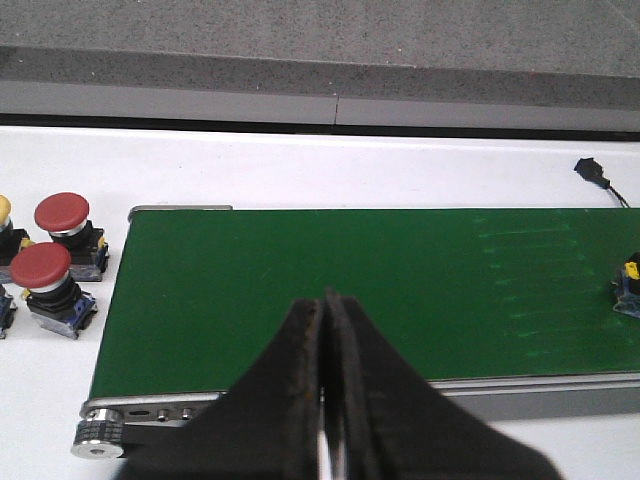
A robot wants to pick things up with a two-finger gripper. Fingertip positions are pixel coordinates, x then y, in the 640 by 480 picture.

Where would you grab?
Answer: [[9, 309], [94, 269]]

